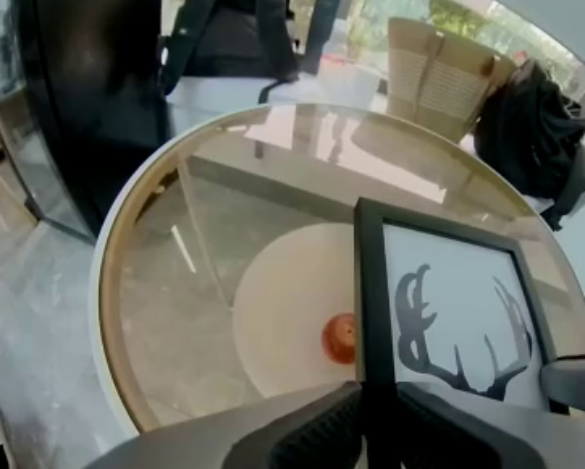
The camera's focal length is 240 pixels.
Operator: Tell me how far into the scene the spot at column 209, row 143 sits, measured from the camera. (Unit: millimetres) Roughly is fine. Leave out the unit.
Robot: 340
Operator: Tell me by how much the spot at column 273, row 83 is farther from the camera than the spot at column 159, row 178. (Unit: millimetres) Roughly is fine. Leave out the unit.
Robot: 369
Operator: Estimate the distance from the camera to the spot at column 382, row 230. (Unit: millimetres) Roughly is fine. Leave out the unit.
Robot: 131
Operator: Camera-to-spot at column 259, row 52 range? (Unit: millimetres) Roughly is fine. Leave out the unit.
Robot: 588
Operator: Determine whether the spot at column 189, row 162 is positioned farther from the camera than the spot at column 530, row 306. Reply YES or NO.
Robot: YES
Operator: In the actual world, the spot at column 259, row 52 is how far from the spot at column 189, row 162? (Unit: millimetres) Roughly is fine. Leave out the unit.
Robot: 460
